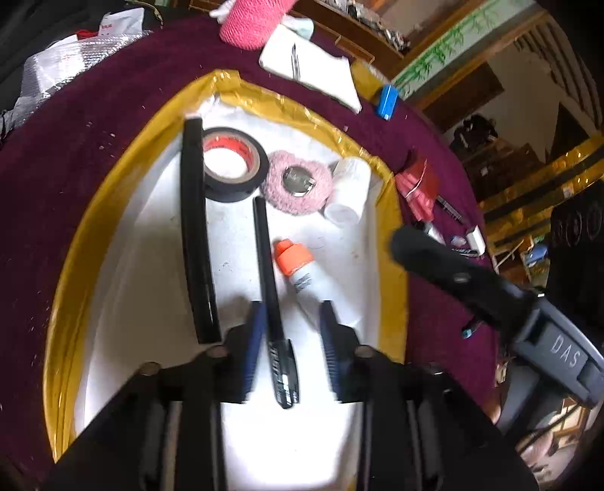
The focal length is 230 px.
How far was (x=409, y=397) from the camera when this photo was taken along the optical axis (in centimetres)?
6.1

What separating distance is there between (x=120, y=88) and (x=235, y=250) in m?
0.196

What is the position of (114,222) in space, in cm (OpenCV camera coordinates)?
(-9.1, -1.3, 9.4)

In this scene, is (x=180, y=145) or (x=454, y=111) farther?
(x=454, y=111)

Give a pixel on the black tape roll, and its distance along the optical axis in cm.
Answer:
[230,162], 15.7 cm

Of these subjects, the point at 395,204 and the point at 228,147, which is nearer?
the point at 228,147

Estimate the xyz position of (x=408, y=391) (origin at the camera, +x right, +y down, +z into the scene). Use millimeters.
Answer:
(41, 50, 63)

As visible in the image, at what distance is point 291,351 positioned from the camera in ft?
0.431

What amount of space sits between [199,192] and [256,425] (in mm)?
142

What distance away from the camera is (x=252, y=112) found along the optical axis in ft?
0.537

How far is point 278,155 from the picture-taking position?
15.8 cm

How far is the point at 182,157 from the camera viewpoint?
0.121 metres

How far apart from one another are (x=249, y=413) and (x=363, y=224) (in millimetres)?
178

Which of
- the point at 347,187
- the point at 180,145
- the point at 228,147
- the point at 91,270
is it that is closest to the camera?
the point at 91,270

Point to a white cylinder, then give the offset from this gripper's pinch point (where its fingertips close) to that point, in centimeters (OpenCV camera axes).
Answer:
(347, 196), offset (4.5, -7.5, 4.6)

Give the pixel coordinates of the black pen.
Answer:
(270, 295)

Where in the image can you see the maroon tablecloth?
[68, 125]

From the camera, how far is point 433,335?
0.760 ft

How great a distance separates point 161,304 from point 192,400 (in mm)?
71

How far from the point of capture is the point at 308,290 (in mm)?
138

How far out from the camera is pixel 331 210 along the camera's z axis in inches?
6.97

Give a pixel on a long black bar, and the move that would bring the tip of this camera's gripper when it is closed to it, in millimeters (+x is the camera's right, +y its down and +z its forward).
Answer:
[196,234], offset (-49, -42, -14)
